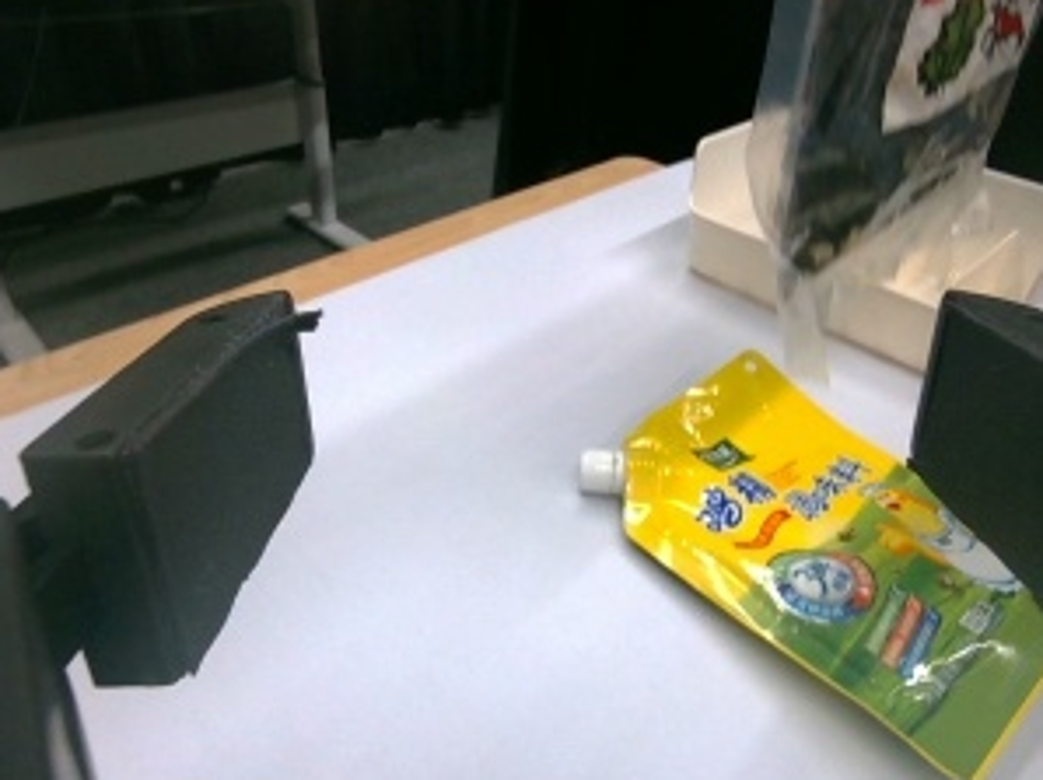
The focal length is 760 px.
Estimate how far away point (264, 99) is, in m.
1.785
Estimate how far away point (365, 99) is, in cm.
254.7
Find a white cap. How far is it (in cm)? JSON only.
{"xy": [600, 466], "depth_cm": 35.4}
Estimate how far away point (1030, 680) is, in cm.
27.0
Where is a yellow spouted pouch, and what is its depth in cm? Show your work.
Position in the image: (782, 512)
Edge pixels: (651, 413), (1030, 702)
Span in pixels = √((1030 - 651)² + (702 - 413)²) = 477 px
True span ≈ 19.9 cm
Depth = focal length · true span / span in pixels = 760 · 19.9 / 477 = 31.7 cm
